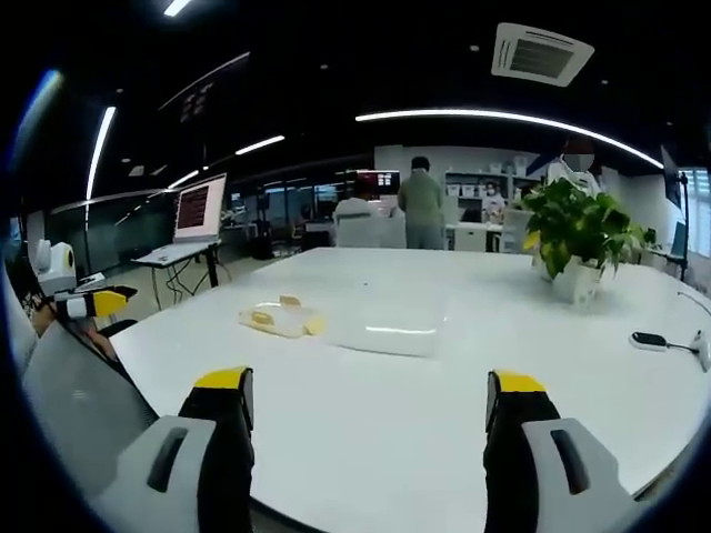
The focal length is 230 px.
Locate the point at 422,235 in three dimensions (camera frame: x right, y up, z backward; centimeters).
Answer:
(66.0, 38.5, -260.0)

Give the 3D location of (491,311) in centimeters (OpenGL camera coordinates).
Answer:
(28.2, -9.3, -46.4)

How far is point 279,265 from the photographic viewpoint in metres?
0.978

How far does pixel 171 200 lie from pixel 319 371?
6135mm

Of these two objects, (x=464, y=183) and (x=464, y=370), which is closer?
(x=464, y=370)

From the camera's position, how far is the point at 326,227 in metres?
5.092

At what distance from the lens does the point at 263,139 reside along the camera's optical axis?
420.9cm

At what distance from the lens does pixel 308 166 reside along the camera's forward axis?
5.148m

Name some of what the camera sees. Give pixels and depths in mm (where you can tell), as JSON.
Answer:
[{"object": "clear lid", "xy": [383, 332]}, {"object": "container", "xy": [281, 320], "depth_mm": 471}]

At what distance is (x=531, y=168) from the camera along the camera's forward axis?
14.006 feet

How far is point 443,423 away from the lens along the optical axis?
0.207 metres

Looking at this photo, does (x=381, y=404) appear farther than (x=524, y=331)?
No

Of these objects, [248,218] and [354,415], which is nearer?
[354,415]

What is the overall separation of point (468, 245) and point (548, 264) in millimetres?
2512

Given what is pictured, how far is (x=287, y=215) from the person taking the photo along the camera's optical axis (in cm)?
518.5

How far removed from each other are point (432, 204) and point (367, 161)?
3312mm

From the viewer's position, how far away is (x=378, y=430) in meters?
0.208

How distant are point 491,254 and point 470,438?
104.9 centimetres
